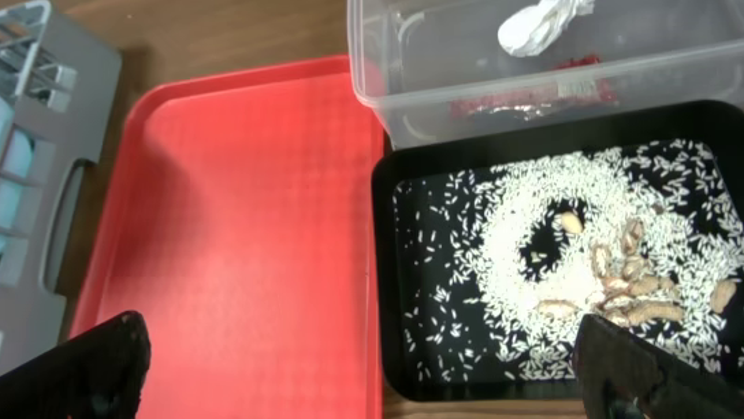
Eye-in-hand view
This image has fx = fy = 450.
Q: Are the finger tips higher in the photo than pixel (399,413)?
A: Yes.
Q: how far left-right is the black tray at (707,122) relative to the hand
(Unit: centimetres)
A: Right 25.6 centimetres.
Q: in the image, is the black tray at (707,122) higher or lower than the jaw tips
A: Higher.
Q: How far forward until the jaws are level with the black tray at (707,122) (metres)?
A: 0.241 metres.
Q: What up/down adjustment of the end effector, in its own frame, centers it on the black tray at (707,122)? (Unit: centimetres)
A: Down 3.1 centimetres.
